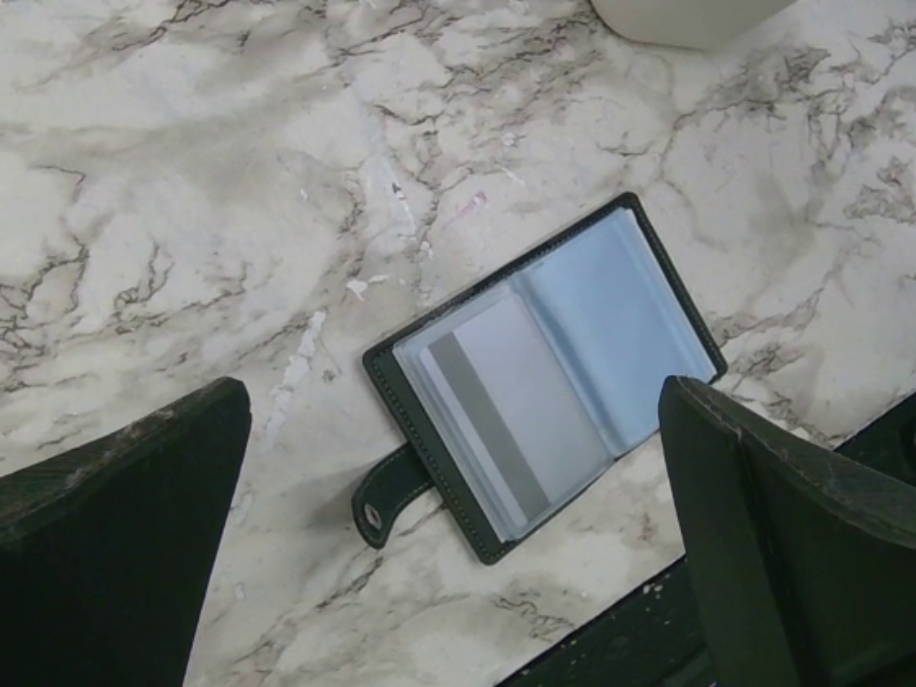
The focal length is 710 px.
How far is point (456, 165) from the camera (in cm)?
31.6
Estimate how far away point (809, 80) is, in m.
0.415
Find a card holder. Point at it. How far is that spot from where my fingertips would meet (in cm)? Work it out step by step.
Where the fingertips would meet: at (457, 393), depth ~ 14.9 cm
Card holder: at (521, 376), depth ~ 30.5 cm
Forward = object depth - fingertip depth = 30.5 - 14.9 = 15.6 cm
Right of the fingertips ~ 2.0 cm
Down from the fingertips ~ 1.2 cm
Distance = sqrt(forward**2 + right**2 + down**2) = sqrt(15.6**2 + 2.0**2 + 1.2**2) = 15.8 cm
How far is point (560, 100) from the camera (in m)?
0.343
